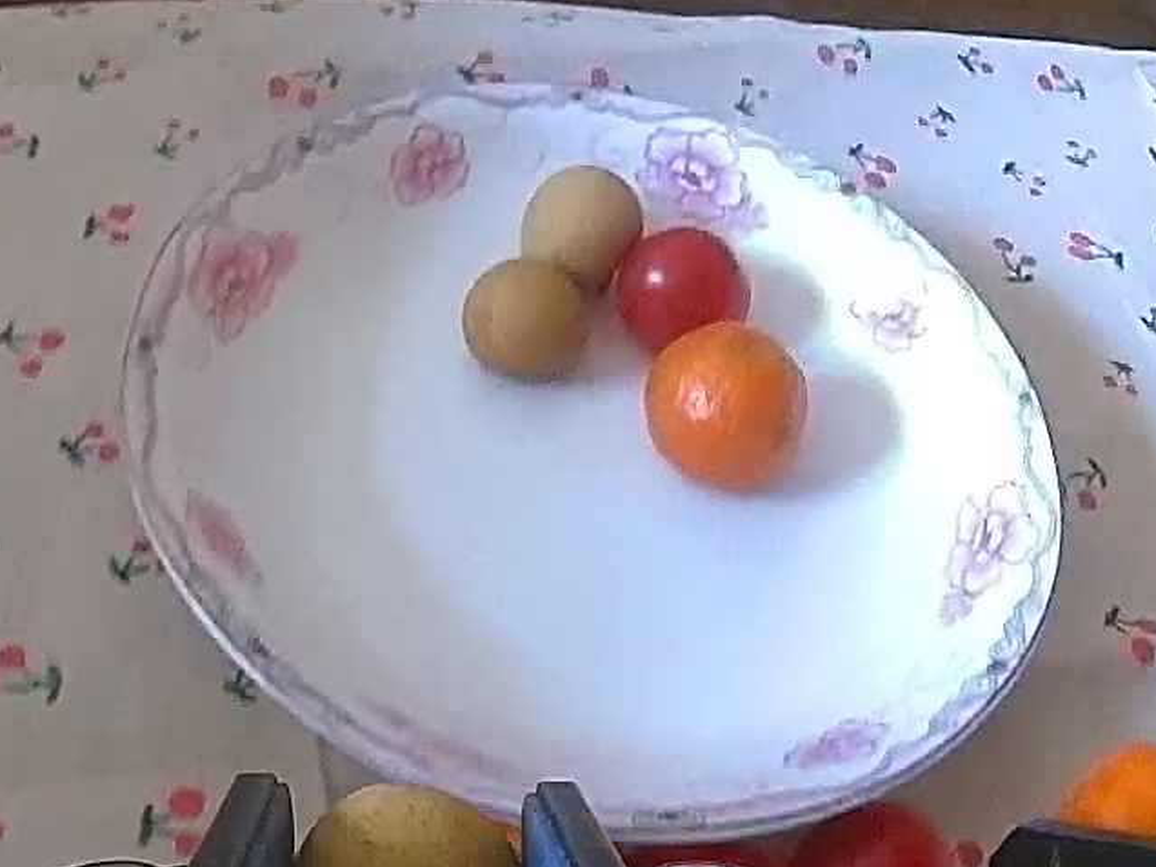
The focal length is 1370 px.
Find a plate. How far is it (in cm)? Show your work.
Pixel: (466, 571)
Opposite edges: (130, 334), (1052, 590)
Span in pixels = sqrt((1052 - 130)**2 + (590 - 334)**2) = 957 px
Real span ~ 17.9 cm
Depth = focal length * real span / span in pixels = 1370 * 17.9 / 957 = 25.6 cm
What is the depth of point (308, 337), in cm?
28.3
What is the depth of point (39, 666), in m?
0.241
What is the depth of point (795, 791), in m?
0.210
